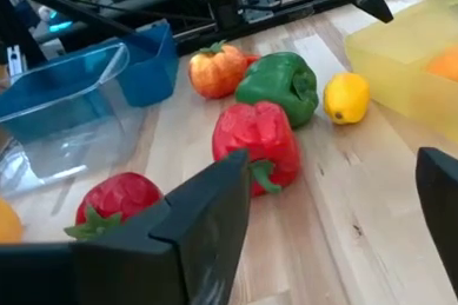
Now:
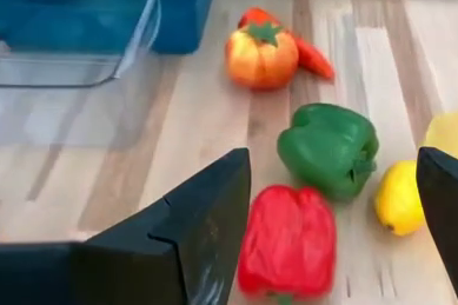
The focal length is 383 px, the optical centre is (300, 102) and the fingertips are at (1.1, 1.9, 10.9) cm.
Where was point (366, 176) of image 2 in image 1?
[313, 97]
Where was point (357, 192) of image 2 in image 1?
[310, 113]
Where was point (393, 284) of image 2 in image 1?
[358, 155]
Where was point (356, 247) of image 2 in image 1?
[321, 145]
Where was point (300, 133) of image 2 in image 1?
[249, 79]
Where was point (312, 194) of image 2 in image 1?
[263, 101]
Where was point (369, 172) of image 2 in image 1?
[313, 92]
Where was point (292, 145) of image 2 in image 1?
[245, 89]
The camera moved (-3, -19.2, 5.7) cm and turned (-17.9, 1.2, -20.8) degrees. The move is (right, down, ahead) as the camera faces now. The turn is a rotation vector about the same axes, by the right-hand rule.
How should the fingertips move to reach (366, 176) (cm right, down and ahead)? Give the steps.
Match in image 1: (313, 97)
Lens distortion: small
With the camera's turn undone = (313, 97) rotated by (17.9, -1.2, 20.8) degrees = (329, -21)
Shift in y = -21 - 176 = -197 px
Pixels from centre = -21 - 102 = -123 px
Depth = (focal length × move down - pixels from centre × move ahead) / shift = (383 × (-19.2) - (-123) × 5.7) / (-197) = (-7353.6 - (-701.1)) / (-197) = -6652.5 / (-197) = 33.8 cm
Right of the camera = (x - centre x) × depth / focal length = (366 - 300) × 33.8 / 383 = 5.8 cm
Down from the camera = (y - centre y) × depth / focal length = (176 - 102) × 33.8 / 383 = 6.5 cm
From the fingertips = (right, down, depth) - fingertips = (5.8, 6.5, 33.8) - (1.1, 1.9, 10.9) = (4.7, 4.6, 22.9) cm
Would the fingertips close on that exact spot? no
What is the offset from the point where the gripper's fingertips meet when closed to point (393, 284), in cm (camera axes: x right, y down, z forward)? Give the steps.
Match in image 1: (358, 155)
Lens distortion: small
With the camera's turn undone = (358, 155) rotated by (17.9, -1.2, 20.8) degrees = (349, 53)
Shift in y = 53 - 284 = -231 px
Pixels from centre = 53 - 102 = -49 px
Depth = (focal length × move down - pixels from centre × move ahead) / shift = (383 × (-19.2) - (-49) × 5.7) / (-231) = (-7353.6 - (-279.3)) / (-231) = -7074.3 / (-231) = 30.6 cm
Right of the camera ≈ 7.5 cm
Down from the camera ≈ 14.7 cm
From the fingertips = (right, down, depth) - fingertips = (7.5, 14.7, 30.6) - (1.1, 1.9, 10.9) = (6.4, 12.8, 19.7) cm
Would the fingertips close on that exact spot? no
